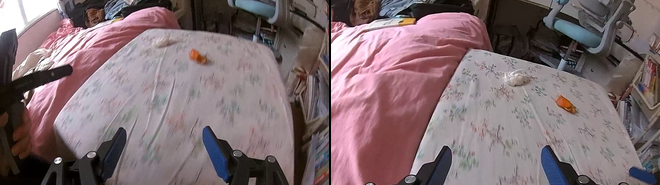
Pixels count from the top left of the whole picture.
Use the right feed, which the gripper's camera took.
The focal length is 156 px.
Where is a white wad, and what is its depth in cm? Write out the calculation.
Location: (516, 79)
Edge pixels: (504, 80), (527, 75)
Size in pixels = √((527 − 504)² + (80 − 75)²) = 24 px
True size ≈ 5.6 cm
Distance = focal length × true size / size in pixels = 156 × 5.6 / 24 = 36.4 cm
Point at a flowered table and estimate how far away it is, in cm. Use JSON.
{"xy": [522, 146], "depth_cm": 24.4}
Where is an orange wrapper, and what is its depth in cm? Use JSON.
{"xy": [565, 103], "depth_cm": 33.1}
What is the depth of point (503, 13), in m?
1.334
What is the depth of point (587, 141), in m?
0.279
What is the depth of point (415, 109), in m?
0.230
